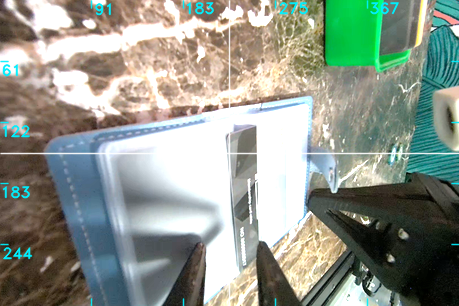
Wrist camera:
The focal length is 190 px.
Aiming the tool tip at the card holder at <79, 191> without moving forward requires 0.051 metres to the left and 0.045 metres up.
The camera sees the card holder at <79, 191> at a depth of 0.065 metres.
